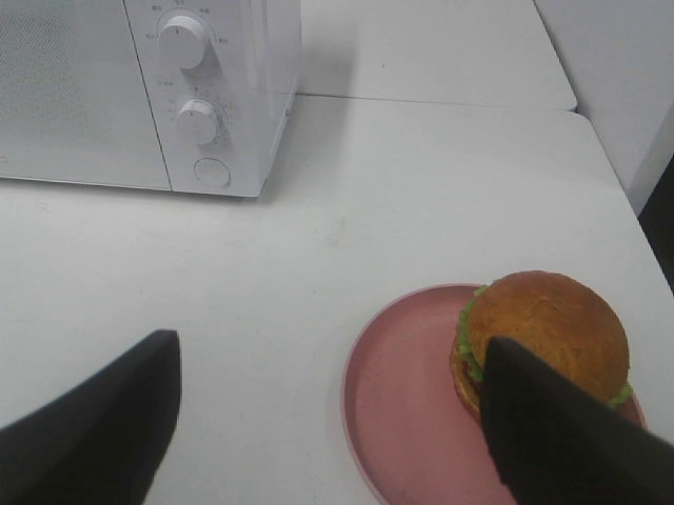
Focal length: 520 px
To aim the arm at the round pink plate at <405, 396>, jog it 5.6 centimetres to the right and 18.4 centimetres down.
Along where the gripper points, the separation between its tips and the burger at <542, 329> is 17.1 centimetres.
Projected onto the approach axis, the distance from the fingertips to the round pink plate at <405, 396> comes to 22.5 centimetres.
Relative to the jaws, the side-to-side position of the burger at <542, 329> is 12.6 centimetres to the right.
